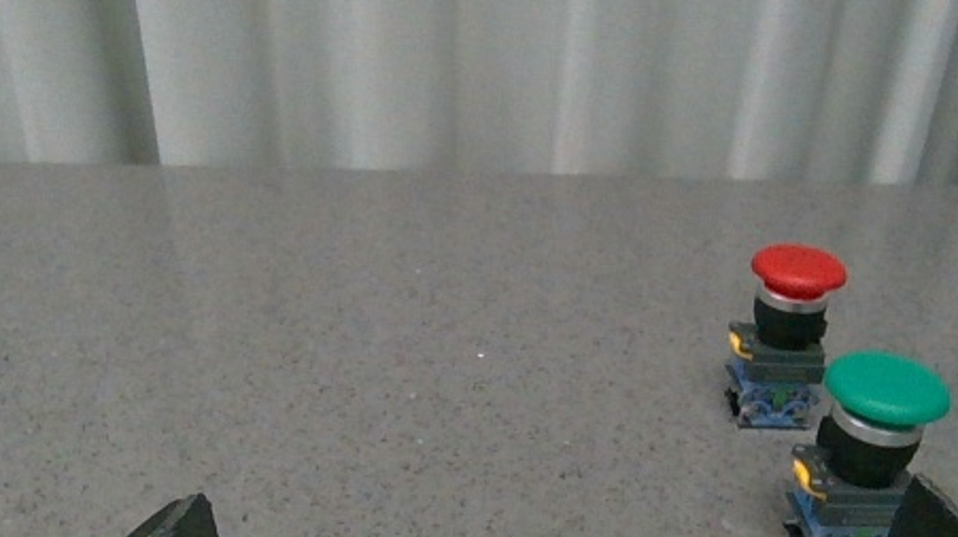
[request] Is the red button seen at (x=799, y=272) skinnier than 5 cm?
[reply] Yes.
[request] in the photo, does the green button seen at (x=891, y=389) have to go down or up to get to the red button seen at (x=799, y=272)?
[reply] Up.
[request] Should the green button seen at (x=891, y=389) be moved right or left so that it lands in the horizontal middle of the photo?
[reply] Left.
